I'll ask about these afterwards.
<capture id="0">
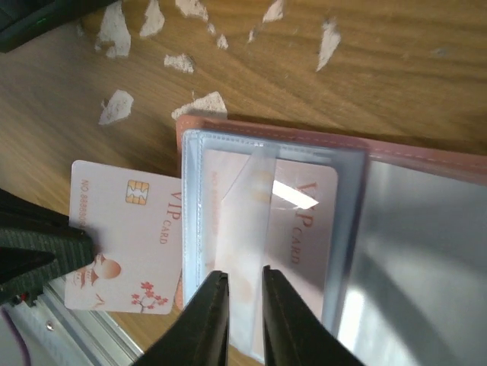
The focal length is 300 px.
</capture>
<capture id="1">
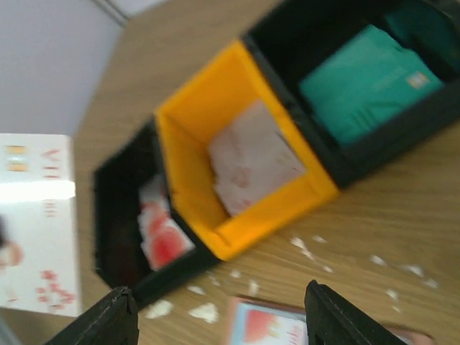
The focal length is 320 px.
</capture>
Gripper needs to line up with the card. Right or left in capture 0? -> Left.
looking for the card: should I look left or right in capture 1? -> Left.
